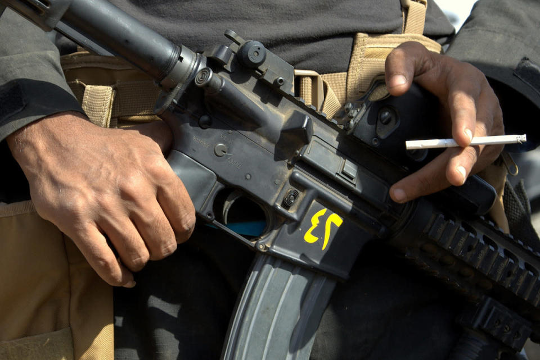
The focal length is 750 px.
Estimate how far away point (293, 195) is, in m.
0.544
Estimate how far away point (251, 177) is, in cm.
53.6
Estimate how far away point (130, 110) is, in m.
0.563
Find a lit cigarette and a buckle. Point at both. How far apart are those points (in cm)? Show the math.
Lit cigarette: at (473, 142), depth ≈ 51.6 cm
Buckle: at (314, 89), depth ≈ 57.6 cm
Difference in the image plane ≈ 11.5 cm
Depth difference = 57.6 − 51.6 = 6.0 cm
Distance = √(difference in the image plane² + depth difference²) = √(11.5² + 6.0²) = 13.0 cm
